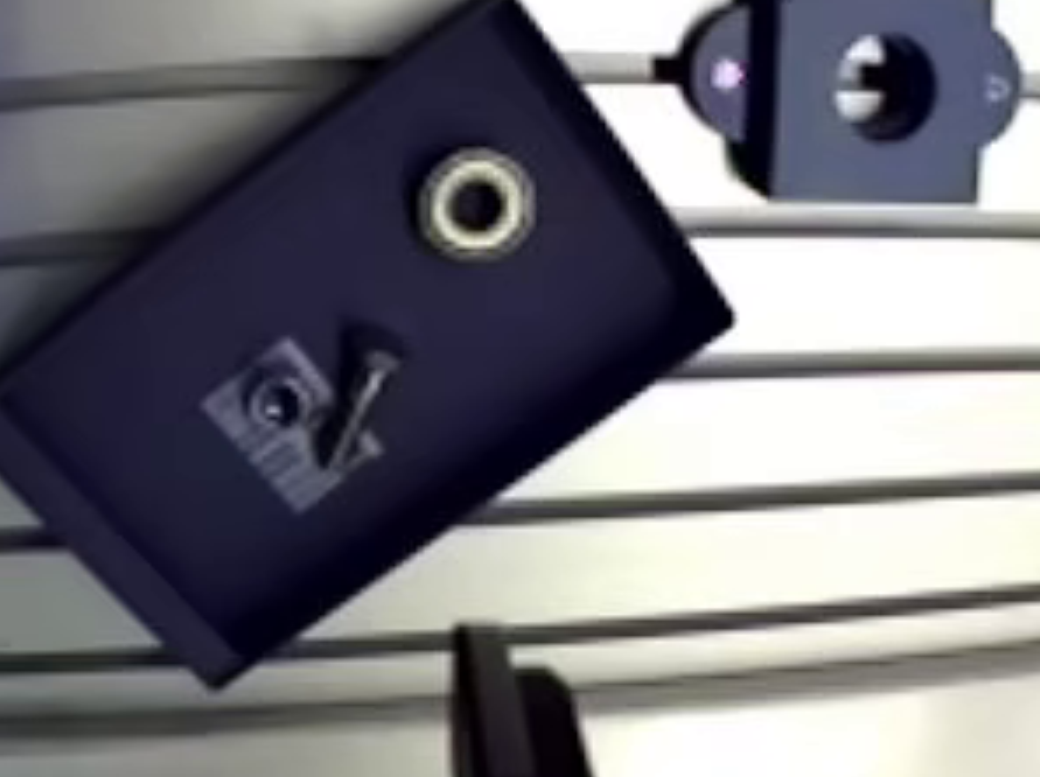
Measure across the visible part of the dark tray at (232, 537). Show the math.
Real size: about 20.9 cm
Edge pixels: (78, 552), (618, 147)
Size in the image = sqrt((618 - 78)^2 + (552 - 147)^2) = 675 px
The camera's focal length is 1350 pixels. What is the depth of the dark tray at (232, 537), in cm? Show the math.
Distance from the camera = focal length * real size / size in the image = 1350 * 20.9 / 675 = 41.8 cm
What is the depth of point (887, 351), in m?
0.445
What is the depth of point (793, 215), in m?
0.419
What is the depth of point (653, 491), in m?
0.463
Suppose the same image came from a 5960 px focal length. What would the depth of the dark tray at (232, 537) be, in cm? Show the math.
Distance from the camera = focal length * real size / size in the image = 5960 * 20.9 / 675 = 184.5 cm
